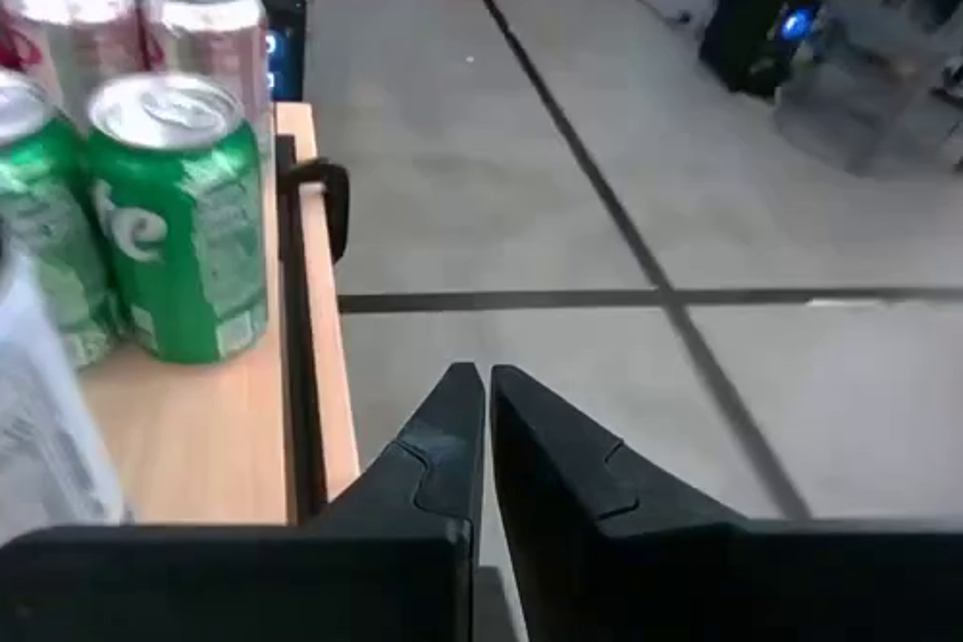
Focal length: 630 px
width of the green can @ 170,139 in scene (millimeters) ... 58
range to the green can @ 170,139 (millimeters) ... 225
longest side of the green can @ 170,139 (millimeters) ... 123
distance camera to the placed can @ 205,18 (millimeters) ... 318
